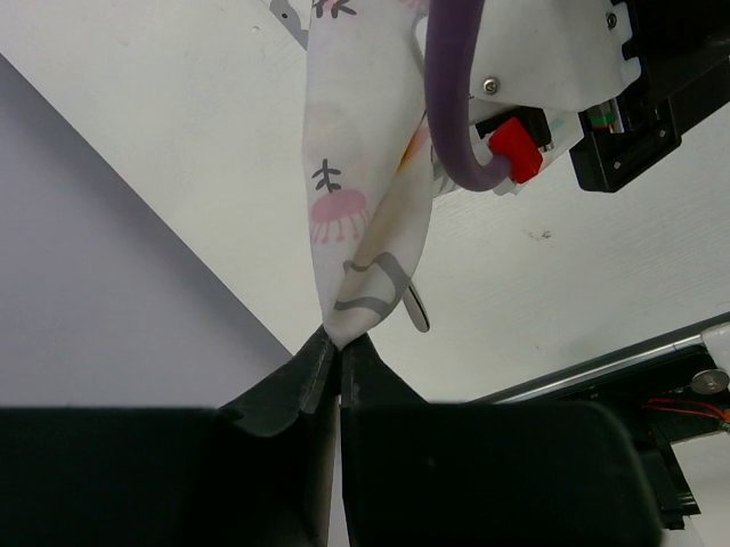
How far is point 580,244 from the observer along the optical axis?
354mm

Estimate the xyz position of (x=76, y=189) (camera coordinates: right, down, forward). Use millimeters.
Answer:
(-261, -84, 406)

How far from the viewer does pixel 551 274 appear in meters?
0.37

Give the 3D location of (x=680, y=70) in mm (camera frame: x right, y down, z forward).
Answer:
(122, -80, 167)

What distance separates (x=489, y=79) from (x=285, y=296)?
13.37 inches

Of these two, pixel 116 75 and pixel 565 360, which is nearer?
pixel 116 75

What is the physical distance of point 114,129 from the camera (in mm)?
387

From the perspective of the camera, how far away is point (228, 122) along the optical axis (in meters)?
0.36

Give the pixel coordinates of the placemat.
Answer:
(363, 171)

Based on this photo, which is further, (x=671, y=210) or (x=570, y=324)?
(x=570, y=324)

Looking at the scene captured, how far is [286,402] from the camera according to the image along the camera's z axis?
0.08 meters

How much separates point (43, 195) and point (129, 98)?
11.4 cm

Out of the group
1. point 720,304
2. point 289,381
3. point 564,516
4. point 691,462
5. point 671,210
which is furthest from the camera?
point 691,462

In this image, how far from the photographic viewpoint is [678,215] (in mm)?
326

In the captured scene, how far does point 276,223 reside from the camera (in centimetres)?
40.3

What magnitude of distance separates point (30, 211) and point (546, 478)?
45.2cm

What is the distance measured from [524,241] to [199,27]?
0.980 feet

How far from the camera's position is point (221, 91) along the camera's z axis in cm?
34.9
